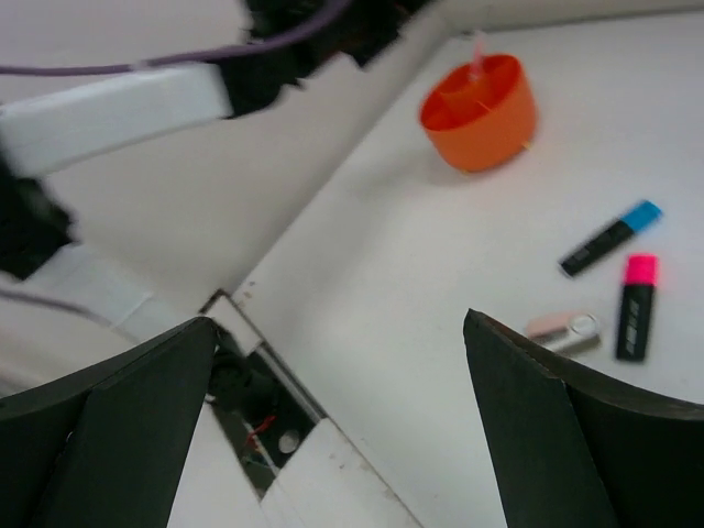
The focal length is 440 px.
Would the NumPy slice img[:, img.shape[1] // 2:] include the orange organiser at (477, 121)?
yes
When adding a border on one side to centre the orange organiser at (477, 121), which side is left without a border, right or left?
left
